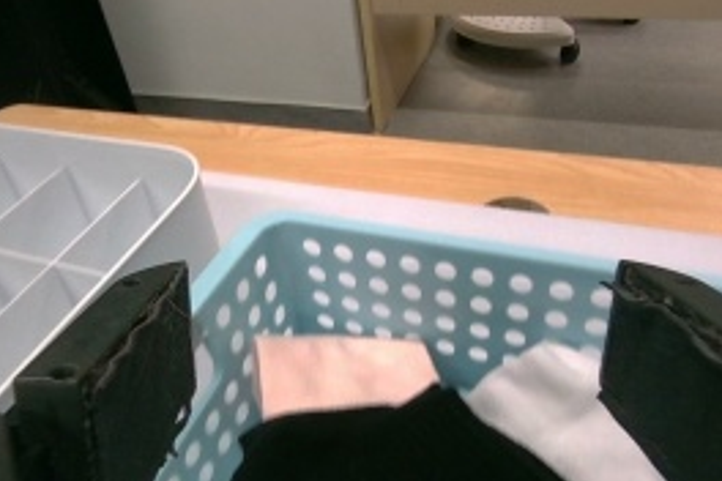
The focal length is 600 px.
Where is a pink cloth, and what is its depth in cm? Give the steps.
Pixel: (337, 373)
Edges: (258, 377), (436, 377)
Apparent span = 436 - 258 = 178 px
True span ≈ 7.7 cm
Depth = focal length × true span / apparent span = 600 × 7.7 / 178 = 26.0 cm
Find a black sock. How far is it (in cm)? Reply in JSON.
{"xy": [414, 479], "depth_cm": 19.6}
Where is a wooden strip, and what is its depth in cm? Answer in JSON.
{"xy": [622, 179], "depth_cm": 41.0}
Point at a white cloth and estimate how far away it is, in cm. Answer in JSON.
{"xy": [575, 435], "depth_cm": 21.8}
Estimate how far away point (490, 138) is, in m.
1.508
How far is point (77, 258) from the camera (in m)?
0.311
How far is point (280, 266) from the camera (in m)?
0.269
